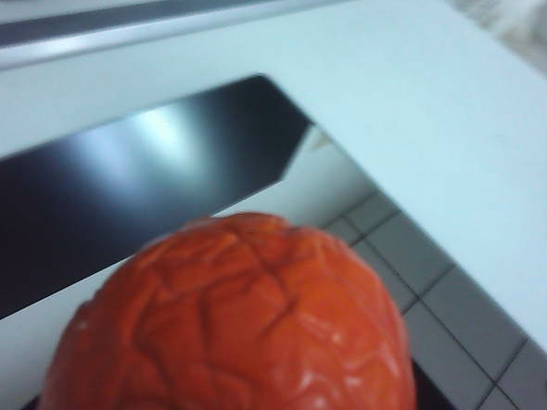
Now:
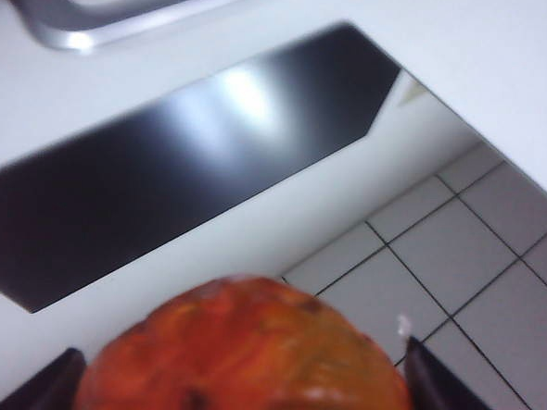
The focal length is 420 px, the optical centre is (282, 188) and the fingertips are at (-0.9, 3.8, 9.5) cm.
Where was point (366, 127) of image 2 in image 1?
[279, 171]
